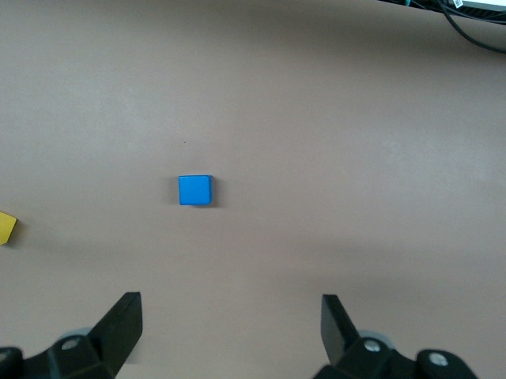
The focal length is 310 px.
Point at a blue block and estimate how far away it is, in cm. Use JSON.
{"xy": [195, 191], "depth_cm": 50.7}
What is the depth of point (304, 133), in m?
0.558
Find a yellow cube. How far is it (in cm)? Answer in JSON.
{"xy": [6, 227], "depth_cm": 53.1}
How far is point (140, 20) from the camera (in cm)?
53.0
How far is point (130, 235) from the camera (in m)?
0.560
